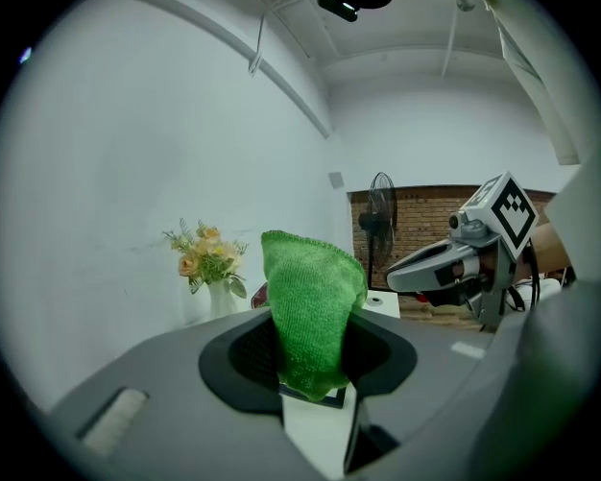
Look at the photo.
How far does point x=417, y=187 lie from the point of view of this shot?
55 inches
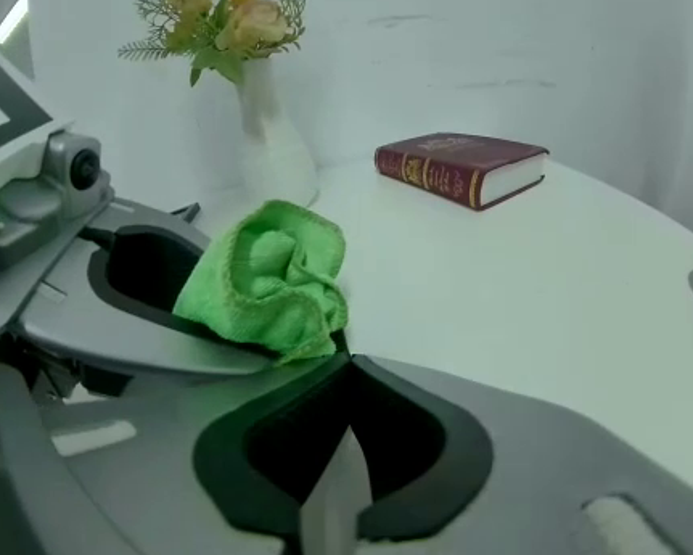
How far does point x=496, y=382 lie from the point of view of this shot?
4 inches
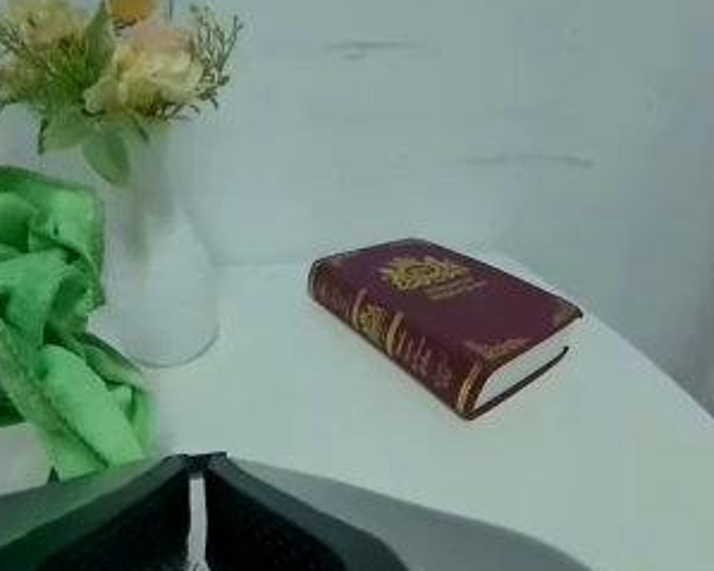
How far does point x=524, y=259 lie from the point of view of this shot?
24 inches
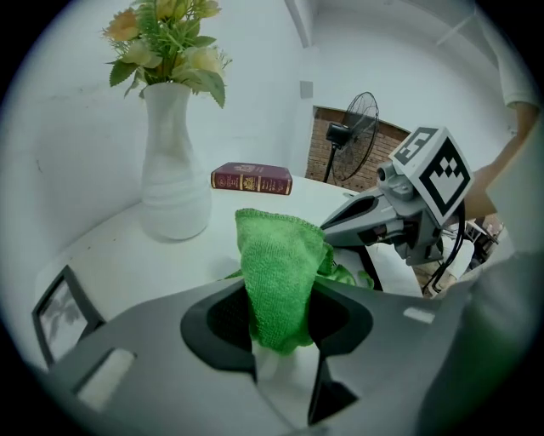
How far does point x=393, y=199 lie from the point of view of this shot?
4 inches
